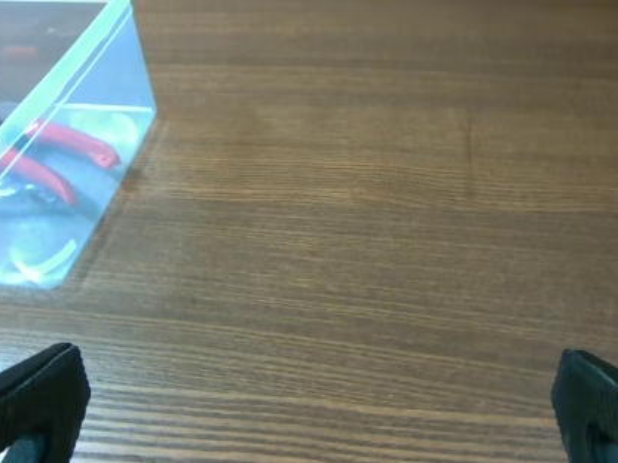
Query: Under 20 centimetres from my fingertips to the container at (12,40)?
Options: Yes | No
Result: No
